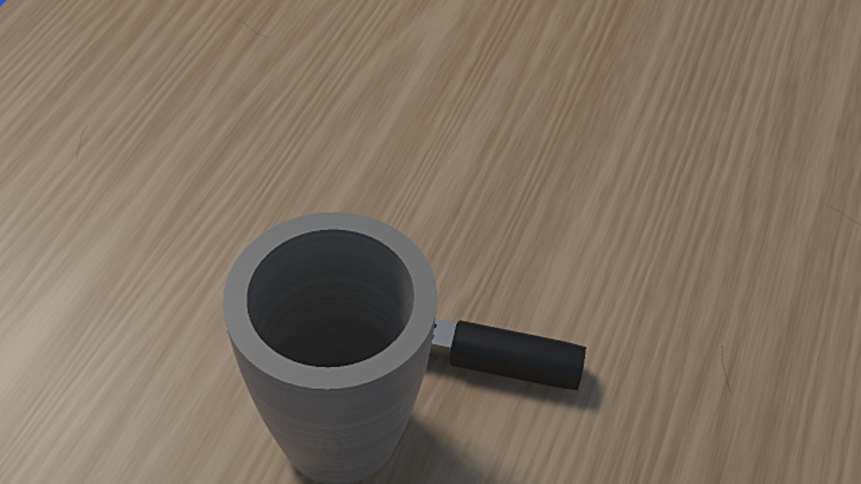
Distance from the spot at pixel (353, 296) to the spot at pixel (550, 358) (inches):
2
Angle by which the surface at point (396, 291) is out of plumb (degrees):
3
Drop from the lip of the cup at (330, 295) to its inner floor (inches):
2
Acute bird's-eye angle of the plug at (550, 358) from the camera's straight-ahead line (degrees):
81
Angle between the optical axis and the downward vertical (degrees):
37
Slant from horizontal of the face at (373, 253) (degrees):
89
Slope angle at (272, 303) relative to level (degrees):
86
